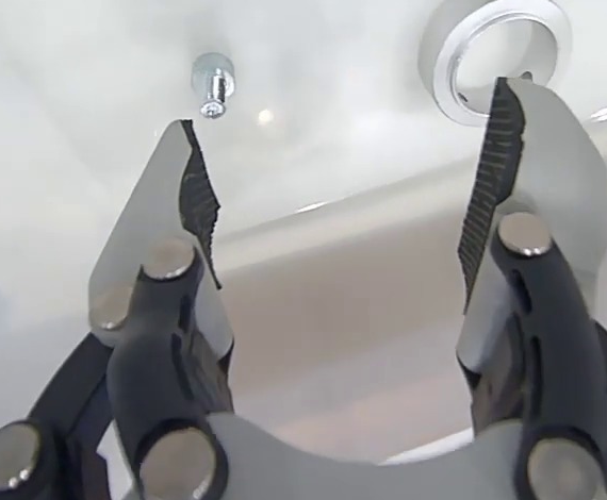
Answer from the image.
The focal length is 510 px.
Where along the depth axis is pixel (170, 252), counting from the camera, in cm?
9.5 centimetres or so.

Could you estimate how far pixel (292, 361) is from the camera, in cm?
Roughly 18.1 centimetres.

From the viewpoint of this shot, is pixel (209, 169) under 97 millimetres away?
No

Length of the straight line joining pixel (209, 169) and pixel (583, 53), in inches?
They're about 5.5 inches apart.

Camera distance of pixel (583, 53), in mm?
165 millimetres from the camera.

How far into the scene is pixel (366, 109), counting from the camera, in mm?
That's 172 millimetres.

